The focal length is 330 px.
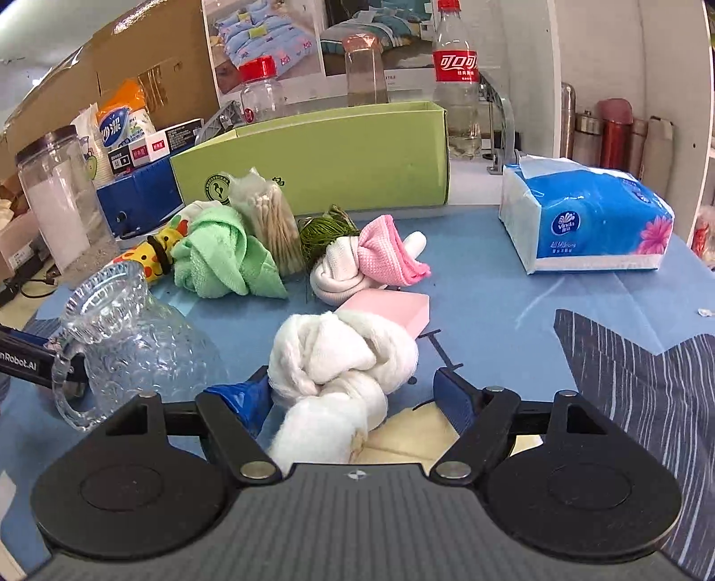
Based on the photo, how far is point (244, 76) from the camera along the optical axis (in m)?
0.40

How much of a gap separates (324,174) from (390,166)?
0.06m

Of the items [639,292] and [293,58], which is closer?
[639,292]

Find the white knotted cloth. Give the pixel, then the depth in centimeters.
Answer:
(344, 362), 12.1 centimeters

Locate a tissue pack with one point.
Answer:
(586, 219)

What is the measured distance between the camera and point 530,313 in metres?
0.19

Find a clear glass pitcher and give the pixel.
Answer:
(133, 339)

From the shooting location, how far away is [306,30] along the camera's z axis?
0.43m

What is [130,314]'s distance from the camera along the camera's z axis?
0.12m

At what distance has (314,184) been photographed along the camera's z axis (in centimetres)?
29.6

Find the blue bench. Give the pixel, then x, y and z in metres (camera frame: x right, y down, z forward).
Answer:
(513, 313), at (0.097, 0.013, 0.193)

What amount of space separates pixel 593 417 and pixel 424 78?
22.50 inches

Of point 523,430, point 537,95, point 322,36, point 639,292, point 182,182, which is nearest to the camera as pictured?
point 523,430

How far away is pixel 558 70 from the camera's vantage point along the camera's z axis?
0.28 metres

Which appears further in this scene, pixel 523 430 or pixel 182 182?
pixel 182 182

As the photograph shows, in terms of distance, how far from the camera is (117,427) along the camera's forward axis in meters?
0.06

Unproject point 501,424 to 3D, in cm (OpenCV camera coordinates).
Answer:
(3.5, 3.2, 7.1)

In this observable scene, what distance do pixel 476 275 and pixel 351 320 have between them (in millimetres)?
132

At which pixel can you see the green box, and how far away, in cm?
(322, 161), 28.1 cm

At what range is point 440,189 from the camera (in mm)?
283

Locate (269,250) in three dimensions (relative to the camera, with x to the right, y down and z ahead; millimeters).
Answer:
(-65, -30, 239)

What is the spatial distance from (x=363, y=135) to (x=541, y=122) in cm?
28.5
